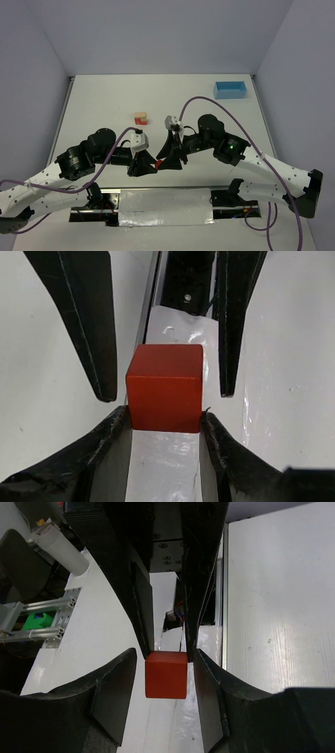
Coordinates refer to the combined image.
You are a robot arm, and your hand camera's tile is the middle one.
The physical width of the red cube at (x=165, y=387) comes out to 3.0 centimeters.
